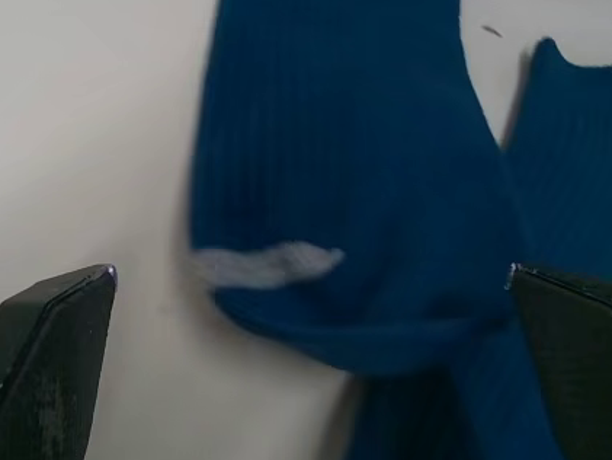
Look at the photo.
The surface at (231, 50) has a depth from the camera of 0.138 m.
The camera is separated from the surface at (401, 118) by 0.123 m.
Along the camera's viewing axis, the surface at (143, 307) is 0.113 m out.
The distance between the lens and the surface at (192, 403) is 0.109 m.
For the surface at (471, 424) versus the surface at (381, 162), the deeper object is the surface at (381, 162).
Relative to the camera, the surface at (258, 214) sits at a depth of 0.103 m.
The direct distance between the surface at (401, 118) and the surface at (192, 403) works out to 0.072 m.
